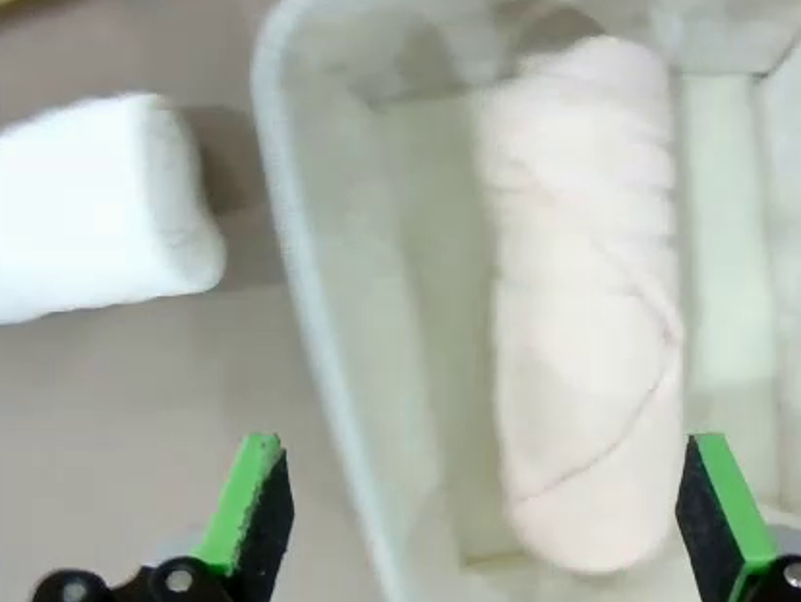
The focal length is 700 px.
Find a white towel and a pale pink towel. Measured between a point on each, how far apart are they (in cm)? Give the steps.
White towel: pixel (68, 211), depth ≈ 23.3 cm
Pale pink towel: pixel (577, 150), depth ≈ 24.3 cm
Offset across the image ≈ 19.4 cm
Depth offset = 24.3 − 23.3 = 1.0 cm
Straight-line distance = √(offset across the image² + depth offset²) = √(19.4² + 1.0²) = 19.4 cm
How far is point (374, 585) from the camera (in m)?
0.349
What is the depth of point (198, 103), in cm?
29.9
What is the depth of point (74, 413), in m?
0.322
